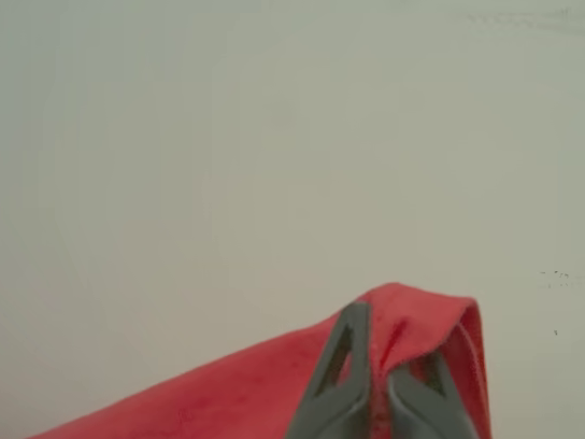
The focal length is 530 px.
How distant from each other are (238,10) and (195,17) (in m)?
0.028

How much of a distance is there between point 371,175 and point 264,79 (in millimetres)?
89

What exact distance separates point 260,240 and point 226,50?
119mm

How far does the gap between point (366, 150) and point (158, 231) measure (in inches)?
5.99

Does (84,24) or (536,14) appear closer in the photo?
(536,14)

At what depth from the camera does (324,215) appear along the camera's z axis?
0.352 m

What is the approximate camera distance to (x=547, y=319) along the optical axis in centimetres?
28.7

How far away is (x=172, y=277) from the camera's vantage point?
1.244ft

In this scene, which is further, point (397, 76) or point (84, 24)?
point (84, 24)

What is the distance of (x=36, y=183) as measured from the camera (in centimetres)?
40.8

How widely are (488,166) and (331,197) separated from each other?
0.102m

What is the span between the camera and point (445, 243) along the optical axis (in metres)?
0.322

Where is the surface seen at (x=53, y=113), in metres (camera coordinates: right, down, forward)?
(-0.155, -0.067, 0.398)

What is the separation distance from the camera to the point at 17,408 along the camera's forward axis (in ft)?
1.257

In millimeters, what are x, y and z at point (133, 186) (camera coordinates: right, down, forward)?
(-103, -20, 387)

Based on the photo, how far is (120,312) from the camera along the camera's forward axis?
0.380 metres

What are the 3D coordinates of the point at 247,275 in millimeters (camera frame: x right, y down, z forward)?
(-29, 38, 365)

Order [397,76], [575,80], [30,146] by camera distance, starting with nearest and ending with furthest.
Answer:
[575,80] → [397,76] → [30,146]

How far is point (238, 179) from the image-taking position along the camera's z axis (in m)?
0.367

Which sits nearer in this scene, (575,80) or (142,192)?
(575,80)

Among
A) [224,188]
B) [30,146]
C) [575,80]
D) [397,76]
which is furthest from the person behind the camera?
[30,146]

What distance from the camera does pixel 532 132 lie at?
1.005 feet

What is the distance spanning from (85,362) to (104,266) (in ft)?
0.217
